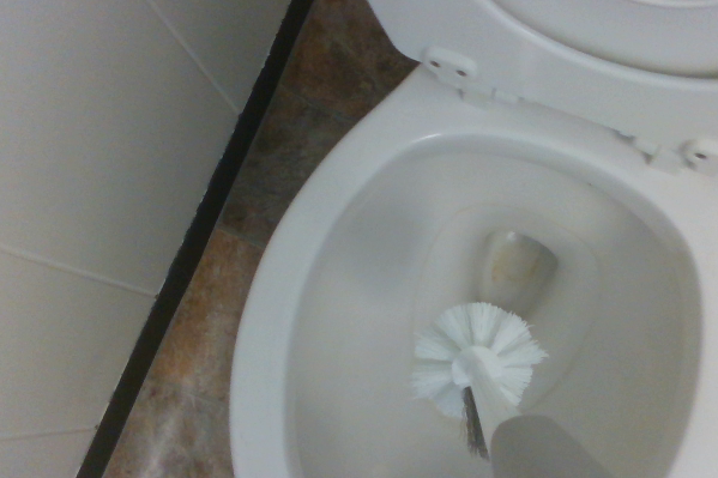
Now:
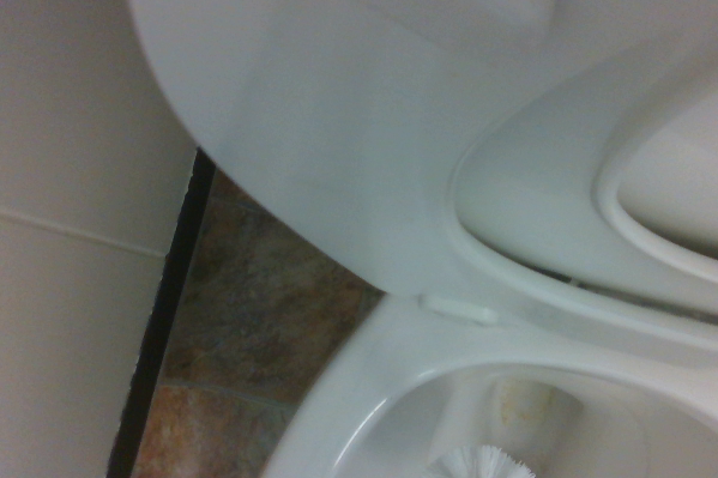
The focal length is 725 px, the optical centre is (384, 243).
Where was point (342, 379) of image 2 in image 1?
[364, 140]
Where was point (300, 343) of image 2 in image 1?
hidden
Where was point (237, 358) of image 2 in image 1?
hidden
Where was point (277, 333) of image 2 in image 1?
hidden
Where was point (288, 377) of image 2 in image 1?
hidden
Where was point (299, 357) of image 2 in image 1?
hidden
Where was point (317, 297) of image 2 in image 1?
hidden
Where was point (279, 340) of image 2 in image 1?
hidden
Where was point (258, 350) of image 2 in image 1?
hidden
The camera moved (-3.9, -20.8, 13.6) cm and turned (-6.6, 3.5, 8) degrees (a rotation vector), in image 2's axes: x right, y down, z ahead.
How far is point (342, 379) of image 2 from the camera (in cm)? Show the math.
In image 1: (364, 140)
Lens distortion: small
Corrected for the turn = (364, 140) rotated by (6.6, -3.5, -8) degrees = (298, 60)
Disparity in y = 60 - 379 = -319 px
Pixels from centre = 60 - 243 = -183 px
Depth = (focal length * move down - pixels from centre * move ahead) / disparity = (725 * (-20.8) - (-183) * 13.6) / (-319) = (-15080 - (-2488.8)) / (-319) = -12591.2 / (-319) = 39.5 cm
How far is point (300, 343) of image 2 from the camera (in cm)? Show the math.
In image 1: hidden, so can't triangulate
Depth by eye: about 67.4 cm
